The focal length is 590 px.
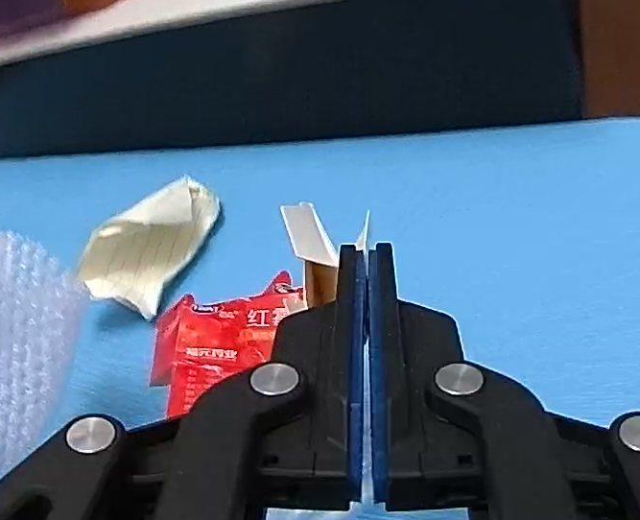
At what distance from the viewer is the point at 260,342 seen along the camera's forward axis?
19.7 centimetres

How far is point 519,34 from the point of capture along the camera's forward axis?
10.50 inches

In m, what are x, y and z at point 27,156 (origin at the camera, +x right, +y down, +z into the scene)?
(-0.262, -0.079, 0.476)

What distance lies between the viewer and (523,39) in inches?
10.60

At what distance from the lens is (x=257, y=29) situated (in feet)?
1.01

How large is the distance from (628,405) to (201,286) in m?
0.21

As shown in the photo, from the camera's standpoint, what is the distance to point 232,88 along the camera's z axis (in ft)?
1.14

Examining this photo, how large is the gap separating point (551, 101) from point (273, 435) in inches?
10.73

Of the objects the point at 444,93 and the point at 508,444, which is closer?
the point at 508,444

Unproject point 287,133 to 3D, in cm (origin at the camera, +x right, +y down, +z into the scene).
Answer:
(-2.1, -7.8, 36.2)

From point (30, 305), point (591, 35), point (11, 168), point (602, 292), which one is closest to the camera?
point (30, 305)

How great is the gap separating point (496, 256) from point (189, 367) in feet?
0.49

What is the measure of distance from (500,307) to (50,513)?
0.708 ft

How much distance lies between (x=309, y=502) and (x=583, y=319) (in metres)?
0.19

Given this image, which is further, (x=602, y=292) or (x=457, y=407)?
(x=602, y=292)

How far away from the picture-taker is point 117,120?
0.40 m

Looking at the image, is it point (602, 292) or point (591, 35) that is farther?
point (591, 35)

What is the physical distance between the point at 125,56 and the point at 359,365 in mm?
323

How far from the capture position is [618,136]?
0.28 m

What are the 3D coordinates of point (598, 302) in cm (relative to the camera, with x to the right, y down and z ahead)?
(11.6, 2.3, 23.1)

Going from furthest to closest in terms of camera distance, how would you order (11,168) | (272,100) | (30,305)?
(11,168), (272,100), (30,305)

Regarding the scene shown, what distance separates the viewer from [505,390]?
8.0 centimetres

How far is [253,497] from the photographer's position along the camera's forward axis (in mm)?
71
